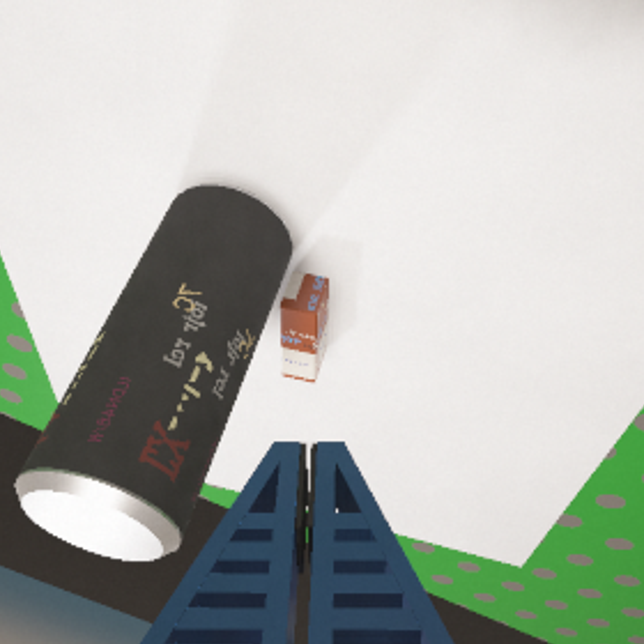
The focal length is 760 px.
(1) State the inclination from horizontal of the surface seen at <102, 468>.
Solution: 89 degrees.
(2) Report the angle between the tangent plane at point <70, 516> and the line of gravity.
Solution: 90 degrees.
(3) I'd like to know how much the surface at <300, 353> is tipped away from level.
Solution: 0 degrees.
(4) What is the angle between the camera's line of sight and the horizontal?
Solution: 37 degrees.
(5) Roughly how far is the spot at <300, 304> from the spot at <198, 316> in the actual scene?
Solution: 2.6 inches.
